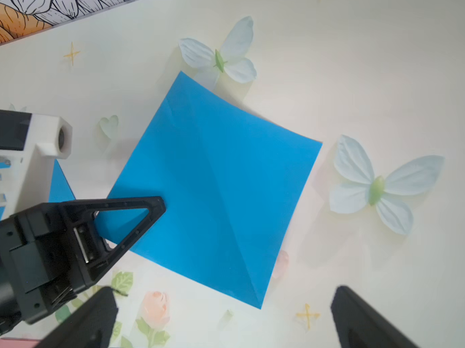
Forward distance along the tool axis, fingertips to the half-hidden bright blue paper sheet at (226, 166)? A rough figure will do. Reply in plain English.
I'd say 17 centimetres.

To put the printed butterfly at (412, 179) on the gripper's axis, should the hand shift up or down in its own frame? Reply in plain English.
Move the gripper down.

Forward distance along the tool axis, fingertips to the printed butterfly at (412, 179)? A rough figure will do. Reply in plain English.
I'd say 16 centimetres.

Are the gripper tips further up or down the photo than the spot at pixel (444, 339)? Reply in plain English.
In the photo, the gripper tips appear further up.

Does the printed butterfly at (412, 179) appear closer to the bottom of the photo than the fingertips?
No.

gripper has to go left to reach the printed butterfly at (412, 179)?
No.

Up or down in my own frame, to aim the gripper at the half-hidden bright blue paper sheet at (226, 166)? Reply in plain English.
It's down.

